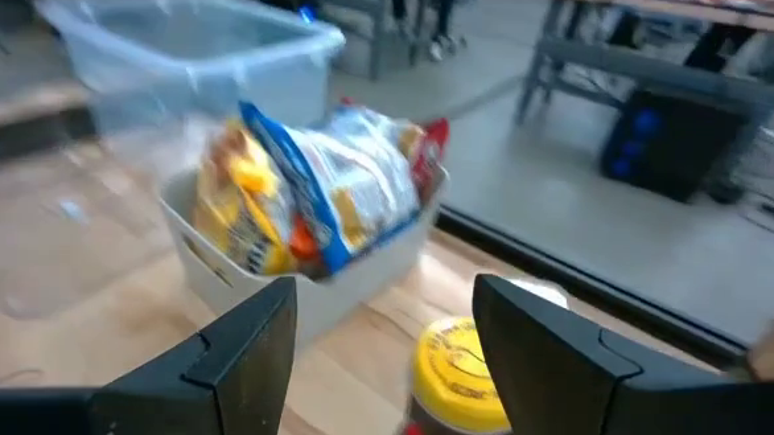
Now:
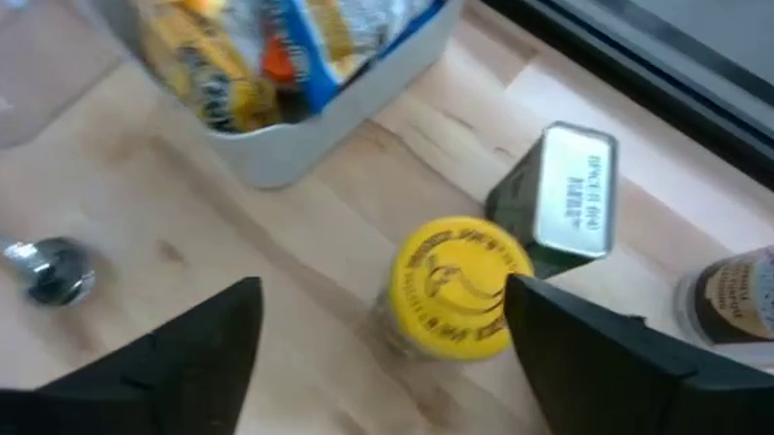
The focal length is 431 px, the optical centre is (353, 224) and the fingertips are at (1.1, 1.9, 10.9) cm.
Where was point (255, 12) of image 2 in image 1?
[290, 206]
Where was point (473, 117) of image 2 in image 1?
[447, 303]
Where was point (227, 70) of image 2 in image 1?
[270, 235]
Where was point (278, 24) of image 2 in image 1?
[306, 212]
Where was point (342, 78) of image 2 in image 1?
[352, 250]
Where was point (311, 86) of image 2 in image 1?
[330, 251]
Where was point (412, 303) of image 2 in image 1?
[439, 376]
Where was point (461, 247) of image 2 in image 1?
[466, 334]
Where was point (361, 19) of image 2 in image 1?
[366, 208]
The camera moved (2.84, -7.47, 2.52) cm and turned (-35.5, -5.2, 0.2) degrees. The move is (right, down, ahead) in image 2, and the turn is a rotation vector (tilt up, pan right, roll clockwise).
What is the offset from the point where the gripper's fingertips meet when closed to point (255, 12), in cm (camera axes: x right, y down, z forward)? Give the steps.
Match in image 1: (290, 206)
Lens distortion: small
With the camera's turn undone = (290, 206) rotated by (35.5, 5.2, -0.2) degrees = (319, -109)
Disparity in y = -109 - 12 = -121 px
Pixels from centre = -109 - 224 = -333 px
Depth = (focal length × move down - pixels from centre × move ahead) / disparity = (431 × (-7.47) - (-333) × 2.52) / (-121) = (-3219.57 - (-839.16)) / (-121) = -2380.41 / (-121) = 19.7 cm
Right of the camera = (x - centre x) × depth / focal length = (255 - 353) × 19.7 / 431 = -4.5 cm
Down from the camera = (y - centre y) × depth / focal length = (12 - 224) × 19.7 / 431 = -9.7 cm
From the fingertips = (right, down, depth) - fingertips = (-4.5, -9.7, 19.7) - (1.1, 1.9, 10.9) = (-5.6, -11.6, 8.8) cm
Between the fingers? no
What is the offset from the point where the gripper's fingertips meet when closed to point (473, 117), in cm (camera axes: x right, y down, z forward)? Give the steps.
Match in image 1: (447, 303)
Lens distortion: small
With the camera's turn undone = (447, 303) rotated by (35.5, 5.2, -0.2) degrees = (500, 20)
Disparity in y = 20 - 117 = -97 px
Pixels from centre = 20 - 224 = -204 px
Depth = (focal length × move down - pixels from centre × move ahead) / disparity = (431 × (-7.47) - (-204) × 2.52) / (-97) = (-3219.57 - (-514.08)) / (-97) = -2705.49 / (-97) = 27.9 cm
Right of the camera = (x - centre x) × depth / focal length = (473 - 353) × 27.9 / 431 = 7.8 cm
Down from the camera = (y - centre y) × depth / focal length = (117 - 224) × 27.9 / 431 = -6.9 cm
From the fingertips = (right, down, depth) - fingertips = (7.8, -6.9, 27.9) - (1.1, 1.9, 10.9) = (6.7, -8.8, 17.0) cm
Between the fingers? no
